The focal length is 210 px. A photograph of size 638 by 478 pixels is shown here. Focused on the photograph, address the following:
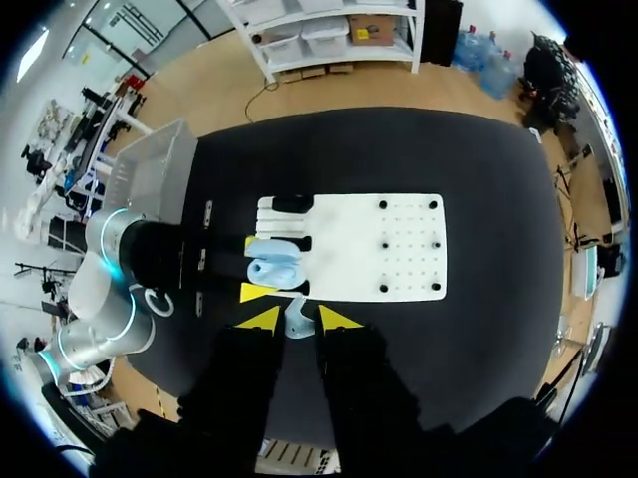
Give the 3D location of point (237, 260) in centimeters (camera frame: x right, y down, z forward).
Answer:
(-11.7, 4.7, 34.4)

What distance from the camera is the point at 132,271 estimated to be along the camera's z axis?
0.139 m

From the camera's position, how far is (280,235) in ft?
1.066

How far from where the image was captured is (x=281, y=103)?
1322 mm

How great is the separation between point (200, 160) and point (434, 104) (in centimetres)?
146.1

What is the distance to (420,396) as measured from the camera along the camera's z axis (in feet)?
0.753

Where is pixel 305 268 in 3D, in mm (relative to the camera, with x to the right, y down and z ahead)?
(-2, 53, 307)

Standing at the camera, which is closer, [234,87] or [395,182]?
[395,182]

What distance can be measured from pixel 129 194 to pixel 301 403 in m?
0.715

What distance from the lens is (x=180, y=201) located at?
0.387m

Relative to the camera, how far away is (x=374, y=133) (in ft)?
1.067

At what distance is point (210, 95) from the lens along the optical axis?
1.575 metres

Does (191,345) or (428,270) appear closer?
(428,270)

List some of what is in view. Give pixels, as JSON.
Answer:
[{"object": "small earbud", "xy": [296, 321]}]

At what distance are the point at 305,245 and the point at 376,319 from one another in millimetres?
149

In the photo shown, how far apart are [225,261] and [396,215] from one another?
28.9 centimetres

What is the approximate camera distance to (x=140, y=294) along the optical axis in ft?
1.297

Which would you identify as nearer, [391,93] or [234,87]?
[391,93]
